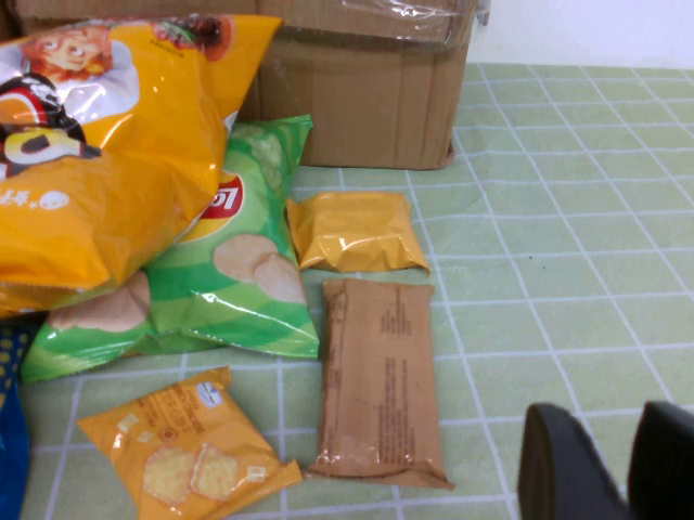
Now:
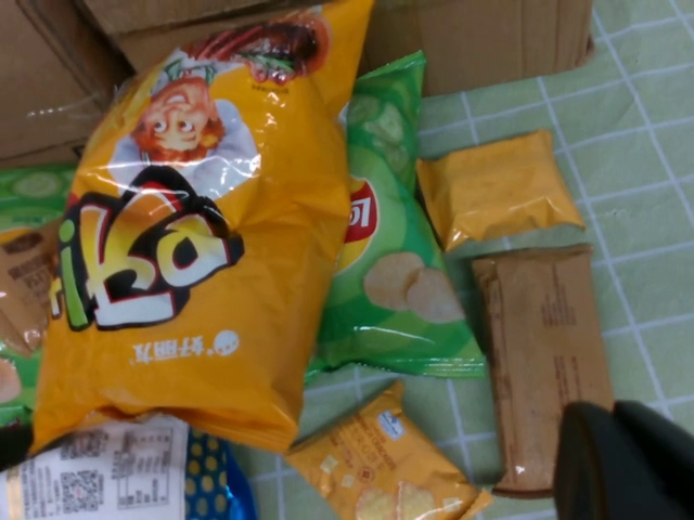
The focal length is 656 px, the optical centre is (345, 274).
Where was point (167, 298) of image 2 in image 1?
[3, 167]
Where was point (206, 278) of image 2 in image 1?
[50, 161]
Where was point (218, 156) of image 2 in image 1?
[99, 84]
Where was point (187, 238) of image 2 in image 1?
[42, 135]
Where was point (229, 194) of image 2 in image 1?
[98, 120]
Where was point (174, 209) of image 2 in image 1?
[38, 120]
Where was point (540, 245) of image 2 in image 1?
[388, 281]
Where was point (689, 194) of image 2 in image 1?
[520, 266]
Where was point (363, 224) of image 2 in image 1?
[226, 207]
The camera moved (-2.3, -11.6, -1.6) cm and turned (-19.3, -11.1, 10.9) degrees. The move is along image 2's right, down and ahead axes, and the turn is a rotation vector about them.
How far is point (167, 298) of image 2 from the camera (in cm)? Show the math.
Match in image 1: (3, 167)
Lens distortion: small
With the camera's turn undone = (3, 167) rotated by (19.3, 11.1, -10.9) degrees = (92, -2)
Parallax in y = -2 - 298 = -300 px
Pixels from centre = -2 - 274 = -276 px
Depth = (focal length * move down - pixels from centre * move ahead) / parallax = (656 * (-11.6) - (-276) * (-1.6)) / (-300) = (-7609.6 - 441.6) / (-300) = -8051.2 / (-300) = 26.8 cm
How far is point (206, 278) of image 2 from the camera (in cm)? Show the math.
Match in image 1: (50, 161)
Lens distortion: small
With the camera's turn undone = (50, 161) rotated by (19.3, 11.1, -10.9) degrees = (133, -20)
Parallax in y = -20 - 278 = -298 px
Pixels from centre = -20 - 274 = -294 px
Depth = (focal length * move down - pixels from centre * move ahead) / parallax = (656 * (-11.6) - (-294) * (-1.6)) / (-298) = (-7609.6 - 470.4) / (-298) = -8080 / (-298) = 27.1 cm
